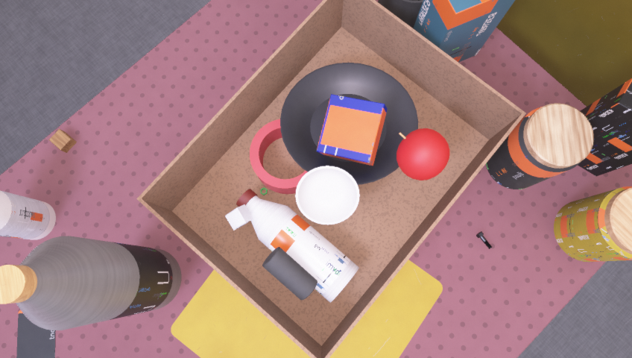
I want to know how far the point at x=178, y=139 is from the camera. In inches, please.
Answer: Estimated at 27.8 inches.
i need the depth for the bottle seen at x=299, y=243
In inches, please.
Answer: The depth is 23.8 inches.
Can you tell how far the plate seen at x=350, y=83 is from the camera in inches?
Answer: That's 26.2 inches.
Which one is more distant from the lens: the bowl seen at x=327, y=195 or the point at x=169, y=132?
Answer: The point at x=169, y=132 is further.
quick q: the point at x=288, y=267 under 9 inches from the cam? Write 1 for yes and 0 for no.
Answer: 0
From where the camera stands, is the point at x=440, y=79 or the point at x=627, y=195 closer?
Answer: The point at x=627, y=195 is closest.
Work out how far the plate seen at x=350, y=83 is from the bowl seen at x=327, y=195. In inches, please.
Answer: Around 6.9 inches, point to point.
